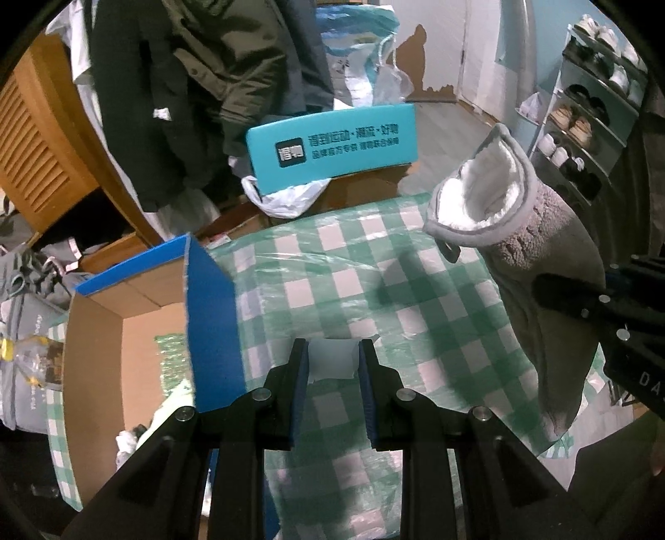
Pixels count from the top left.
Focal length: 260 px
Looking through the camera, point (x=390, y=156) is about 48 cm away.
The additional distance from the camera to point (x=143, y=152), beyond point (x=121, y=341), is 7 cm.
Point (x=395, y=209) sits 34 cm from the camera.
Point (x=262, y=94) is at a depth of 34 cm.
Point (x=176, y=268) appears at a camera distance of 25 cm.
